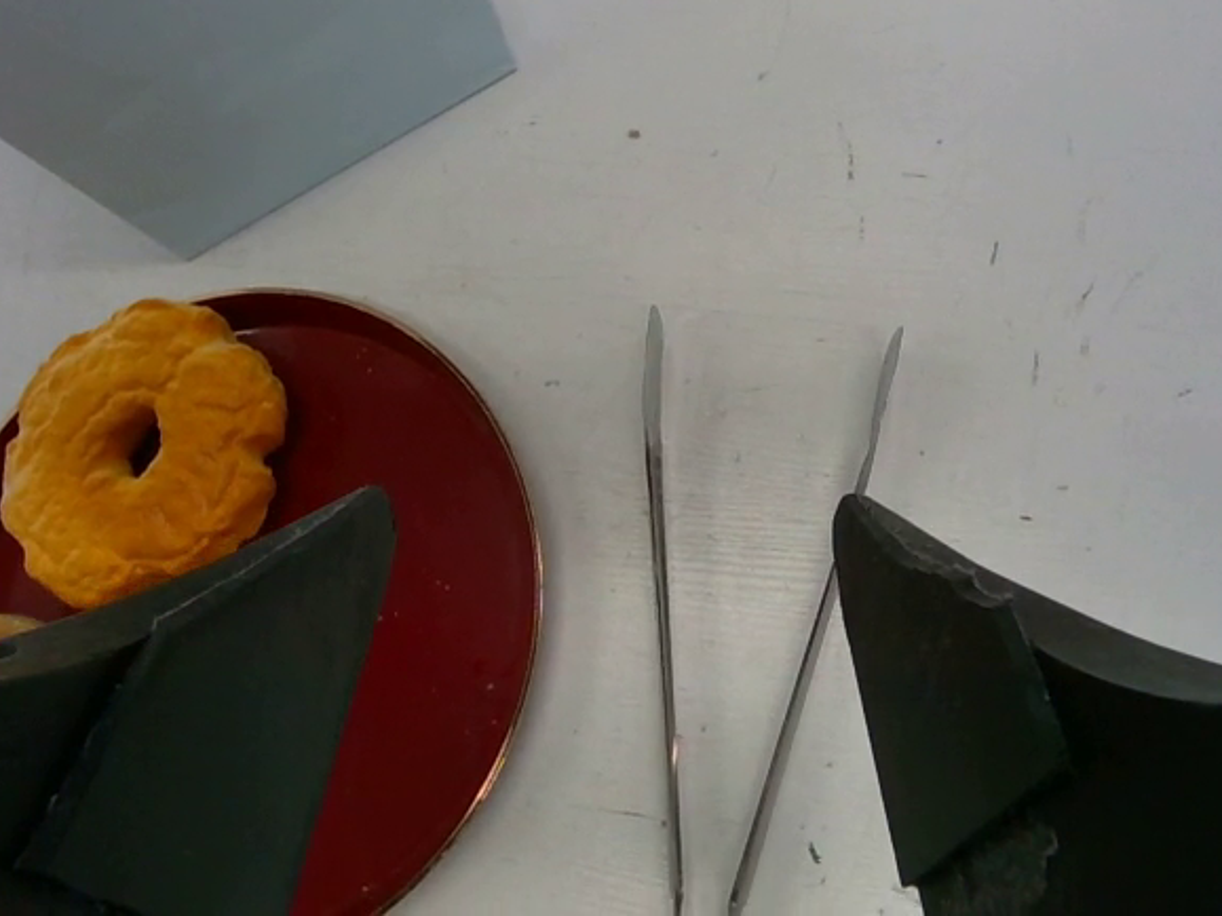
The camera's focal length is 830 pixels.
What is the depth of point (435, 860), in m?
0.331
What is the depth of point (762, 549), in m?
0.369
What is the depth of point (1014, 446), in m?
0.367
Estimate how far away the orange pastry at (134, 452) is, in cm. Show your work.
Physical span ≈ 13.8 cm
Edges: (3, 518), (277, 381)
Span in pixels = √((277 − 3)² + (518 − 381)²) = 306 px
Distance from the camera = focal length × physical span / span in pixels = 830 × 13.8 / 306 = 37.4 cm
